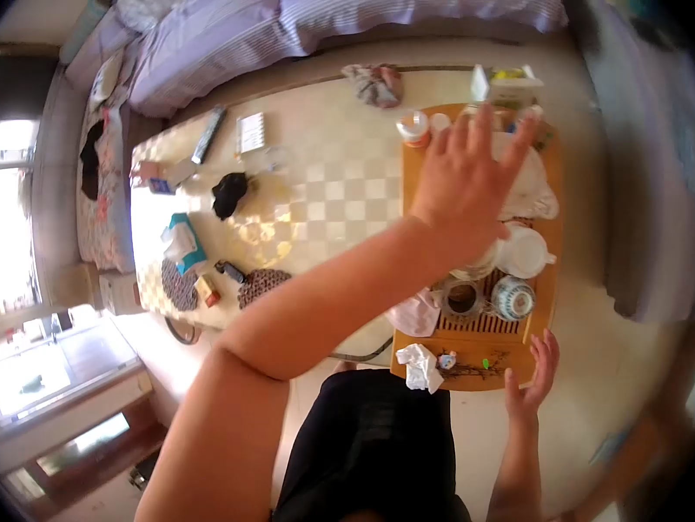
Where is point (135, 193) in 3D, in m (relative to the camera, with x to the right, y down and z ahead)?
(-0.851, -0.267, 0.800)

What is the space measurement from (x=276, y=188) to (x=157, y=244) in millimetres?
560

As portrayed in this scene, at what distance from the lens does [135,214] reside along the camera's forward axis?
814 mm

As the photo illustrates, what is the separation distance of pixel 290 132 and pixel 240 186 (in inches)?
7.11

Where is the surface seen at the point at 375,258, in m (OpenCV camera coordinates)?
(0.020, -0.002, 0.191)

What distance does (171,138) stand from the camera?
2.345ft

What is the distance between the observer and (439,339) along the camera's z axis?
0.50m

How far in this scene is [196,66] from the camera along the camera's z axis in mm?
789

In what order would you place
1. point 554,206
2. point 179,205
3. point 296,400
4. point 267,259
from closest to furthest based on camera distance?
point 554,206 → point 267,259 → point 179,205 → point 296,400

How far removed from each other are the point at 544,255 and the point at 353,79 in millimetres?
528

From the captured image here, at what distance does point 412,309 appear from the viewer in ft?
1.63

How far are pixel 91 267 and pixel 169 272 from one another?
1185 millimetres

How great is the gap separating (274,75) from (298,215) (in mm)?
882

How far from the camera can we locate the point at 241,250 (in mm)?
675

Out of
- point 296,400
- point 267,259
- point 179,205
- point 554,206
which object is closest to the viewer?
point 554,206

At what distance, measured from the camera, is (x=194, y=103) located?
108.0 centimetres

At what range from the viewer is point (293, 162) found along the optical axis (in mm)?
591

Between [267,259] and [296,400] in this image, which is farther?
[296,400]

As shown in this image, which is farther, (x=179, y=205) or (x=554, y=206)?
(x=179, y=205)

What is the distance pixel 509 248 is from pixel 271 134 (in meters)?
0.58

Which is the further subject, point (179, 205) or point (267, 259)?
point (179, 205)

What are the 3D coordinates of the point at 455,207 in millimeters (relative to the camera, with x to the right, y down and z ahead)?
(79, -38, 181)

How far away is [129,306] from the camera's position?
1.16 metres
